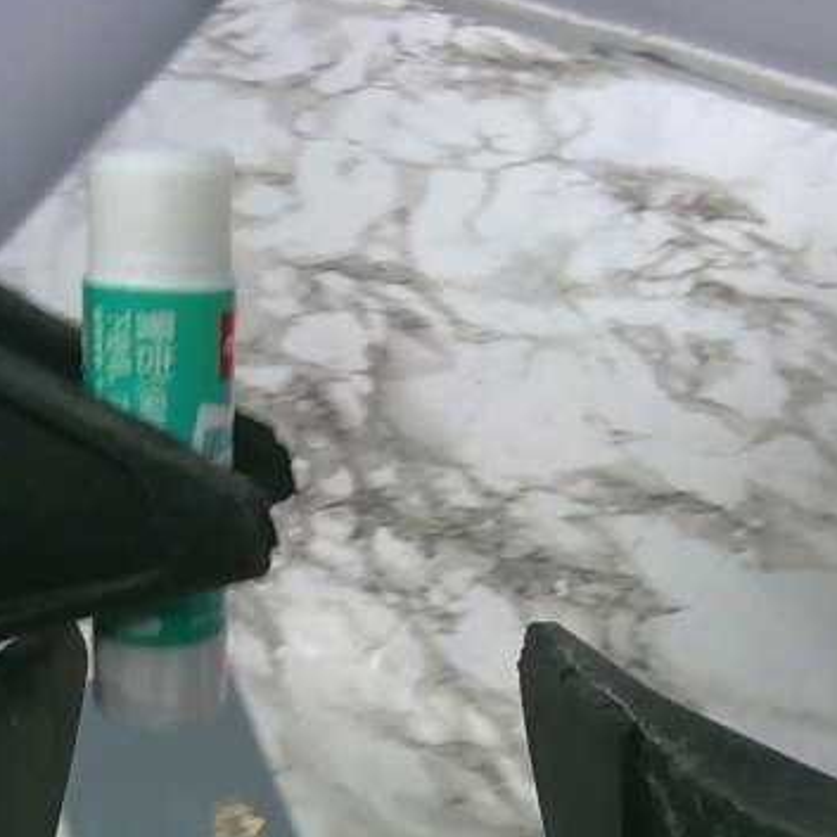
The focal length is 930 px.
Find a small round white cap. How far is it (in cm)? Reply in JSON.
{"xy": [157, 202], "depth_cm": 10.9}
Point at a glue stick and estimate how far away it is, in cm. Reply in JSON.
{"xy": [157, 292], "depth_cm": 11.1}
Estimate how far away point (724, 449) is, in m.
0.46
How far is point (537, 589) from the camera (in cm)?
45.6
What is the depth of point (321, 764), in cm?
45.1
